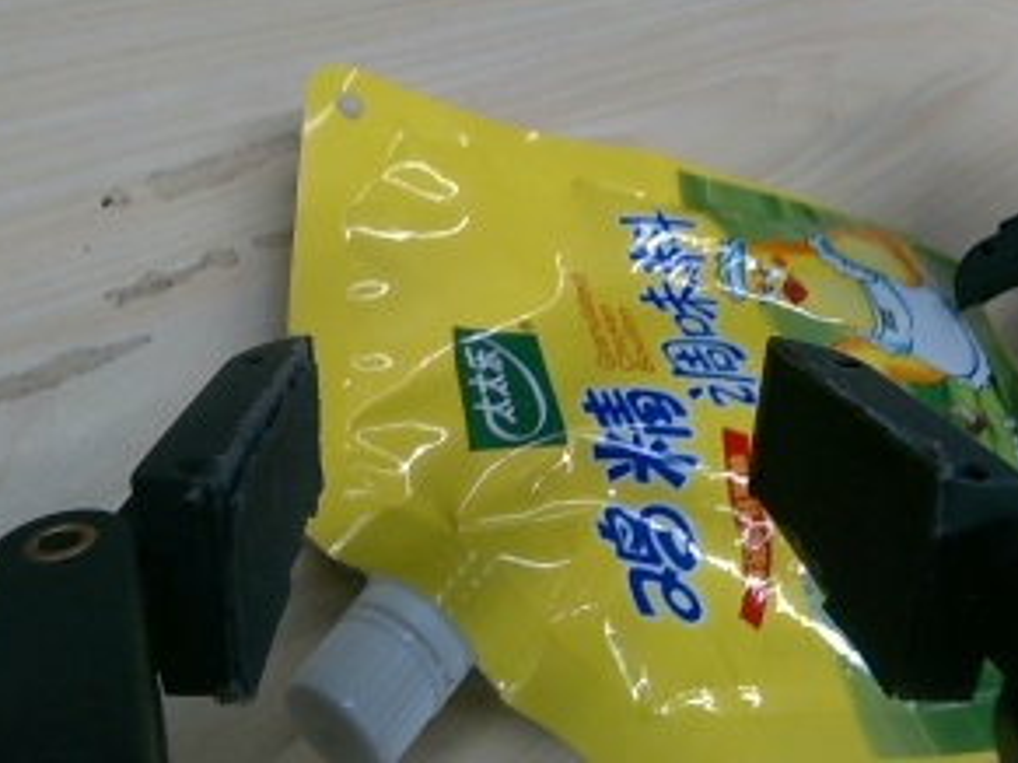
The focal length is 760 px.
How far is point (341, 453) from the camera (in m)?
0.14
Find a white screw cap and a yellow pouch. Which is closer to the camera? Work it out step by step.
White screw cap: at (376, 680), depth: about 11.8 cm
Yellow pouch: at (550, 281), depth: about 17.3 cm
Compare the depths: 11.8 < 17.3
Closer to the camera: white screw cap
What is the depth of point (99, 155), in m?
0.17
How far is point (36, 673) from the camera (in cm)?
5.2
